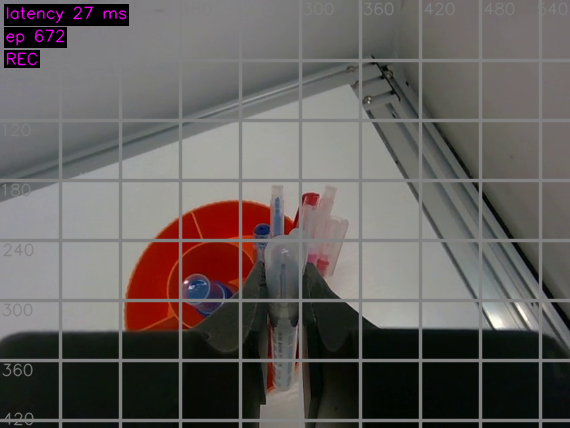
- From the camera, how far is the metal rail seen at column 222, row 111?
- 46.9 cm.
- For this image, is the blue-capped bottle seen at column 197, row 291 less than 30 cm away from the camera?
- Yes.
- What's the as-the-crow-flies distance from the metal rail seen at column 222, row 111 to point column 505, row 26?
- 32.5 cm.
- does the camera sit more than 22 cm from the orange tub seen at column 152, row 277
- Yes.
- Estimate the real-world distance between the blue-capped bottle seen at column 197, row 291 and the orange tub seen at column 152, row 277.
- 10.9 cm.
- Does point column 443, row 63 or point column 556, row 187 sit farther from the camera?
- Point column 443, row 63.
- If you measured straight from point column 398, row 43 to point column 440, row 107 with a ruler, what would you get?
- 11.9 cm.
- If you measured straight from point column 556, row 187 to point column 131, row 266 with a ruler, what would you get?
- 42.3 cm.
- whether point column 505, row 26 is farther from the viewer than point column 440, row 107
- No.
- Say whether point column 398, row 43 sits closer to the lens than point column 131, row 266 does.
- No.
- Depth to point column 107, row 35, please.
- 36.9 cm.
